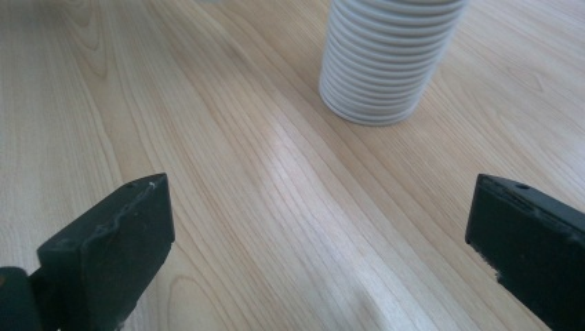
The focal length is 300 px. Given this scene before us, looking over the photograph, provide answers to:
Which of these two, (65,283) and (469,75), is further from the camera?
(469,75)

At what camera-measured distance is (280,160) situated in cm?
18.8

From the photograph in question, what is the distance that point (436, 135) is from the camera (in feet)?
0.658

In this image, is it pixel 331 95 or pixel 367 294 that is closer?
pixel 367 294

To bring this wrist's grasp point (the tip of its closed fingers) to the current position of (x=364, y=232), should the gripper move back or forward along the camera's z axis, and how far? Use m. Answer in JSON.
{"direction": "forward", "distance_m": 0.050}

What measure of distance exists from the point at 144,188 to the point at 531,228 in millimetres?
93

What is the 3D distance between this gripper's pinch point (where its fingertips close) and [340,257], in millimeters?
62

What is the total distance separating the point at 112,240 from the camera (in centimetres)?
6.1

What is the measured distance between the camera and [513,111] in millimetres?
215

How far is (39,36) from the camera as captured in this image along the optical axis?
25.7cm

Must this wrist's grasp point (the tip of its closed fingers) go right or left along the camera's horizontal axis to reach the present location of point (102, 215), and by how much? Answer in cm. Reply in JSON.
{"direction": "left", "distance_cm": 5.0}

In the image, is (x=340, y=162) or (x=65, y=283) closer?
(x=65, y=283)

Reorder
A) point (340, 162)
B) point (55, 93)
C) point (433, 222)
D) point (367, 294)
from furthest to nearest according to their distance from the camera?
point (55, 93) > point (340, 162) > point (433, 222) > point (367, 294)

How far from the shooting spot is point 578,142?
0.199 meters

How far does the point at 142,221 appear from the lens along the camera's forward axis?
7.2cm

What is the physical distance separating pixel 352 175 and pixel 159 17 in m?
0.233

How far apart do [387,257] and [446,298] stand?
33 millimetres

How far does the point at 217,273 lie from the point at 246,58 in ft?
0.553

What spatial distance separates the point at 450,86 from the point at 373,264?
0.156m

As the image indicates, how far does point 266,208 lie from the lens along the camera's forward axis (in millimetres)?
170

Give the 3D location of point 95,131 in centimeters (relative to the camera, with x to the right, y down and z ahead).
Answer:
(-13.1, -2.2, 19.9)

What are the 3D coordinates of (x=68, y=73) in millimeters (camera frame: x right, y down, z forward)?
(-173, -71, 230)

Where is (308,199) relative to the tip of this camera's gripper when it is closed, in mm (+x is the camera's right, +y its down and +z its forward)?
(1, 13, 61)

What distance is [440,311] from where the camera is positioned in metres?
0.142

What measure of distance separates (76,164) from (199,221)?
90mm

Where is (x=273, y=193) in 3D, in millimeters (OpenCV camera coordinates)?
(-11, 17, 175)

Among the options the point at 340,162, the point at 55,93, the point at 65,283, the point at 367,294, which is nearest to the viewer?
the point at 65,283
